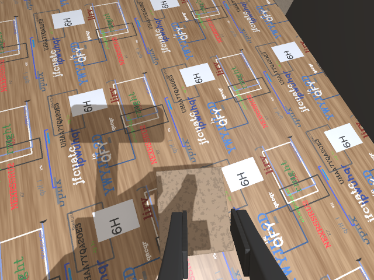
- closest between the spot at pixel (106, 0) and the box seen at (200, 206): box seen at (200, 206)
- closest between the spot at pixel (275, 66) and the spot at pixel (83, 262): spot at pixel (83, 262)
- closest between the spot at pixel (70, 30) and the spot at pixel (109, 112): spot at pixel (109, 112)
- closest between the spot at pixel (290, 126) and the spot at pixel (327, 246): spot at pixel (327, 246)
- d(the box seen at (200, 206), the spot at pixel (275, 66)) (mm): 252
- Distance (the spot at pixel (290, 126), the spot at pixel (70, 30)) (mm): 360
